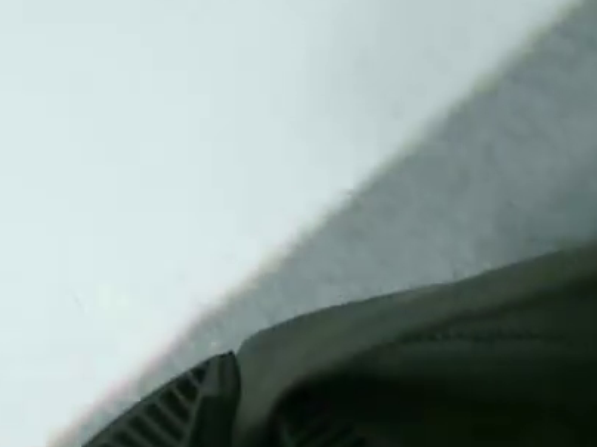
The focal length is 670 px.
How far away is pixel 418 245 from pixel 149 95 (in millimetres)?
178

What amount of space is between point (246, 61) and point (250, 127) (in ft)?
0.124

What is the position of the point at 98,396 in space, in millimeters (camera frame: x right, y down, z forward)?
(-139, 120, 456)

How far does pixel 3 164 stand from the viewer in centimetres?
40.9

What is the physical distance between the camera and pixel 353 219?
1.327 ft

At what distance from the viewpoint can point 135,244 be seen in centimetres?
41.7

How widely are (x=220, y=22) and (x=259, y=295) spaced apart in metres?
0.164

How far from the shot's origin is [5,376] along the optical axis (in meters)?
0.448

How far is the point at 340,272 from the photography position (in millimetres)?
390

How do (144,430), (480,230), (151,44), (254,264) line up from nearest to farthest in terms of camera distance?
(144,430) < (480,230) < (151,44) < (254,264)

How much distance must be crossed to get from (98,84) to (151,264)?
0.374ft

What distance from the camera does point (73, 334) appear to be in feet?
1.428

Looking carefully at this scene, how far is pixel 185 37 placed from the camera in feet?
1.268

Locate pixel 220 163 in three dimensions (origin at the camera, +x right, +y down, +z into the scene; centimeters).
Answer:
(-4.7, -3.7, 40.4)

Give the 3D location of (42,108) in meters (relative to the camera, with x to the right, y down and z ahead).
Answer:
(-0.153, -0.069, 0.400)

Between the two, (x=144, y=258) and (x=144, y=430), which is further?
(x=144, y=258)

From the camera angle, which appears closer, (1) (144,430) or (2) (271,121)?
(1) (144,430)

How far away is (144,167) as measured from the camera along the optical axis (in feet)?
1.323

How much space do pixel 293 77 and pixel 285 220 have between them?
8.9 cm

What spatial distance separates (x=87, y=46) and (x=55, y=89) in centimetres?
3.2

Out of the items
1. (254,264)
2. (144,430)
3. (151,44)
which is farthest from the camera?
(254,264)

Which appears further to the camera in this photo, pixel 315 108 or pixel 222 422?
pixel 315 108

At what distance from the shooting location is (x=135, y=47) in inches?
15.32
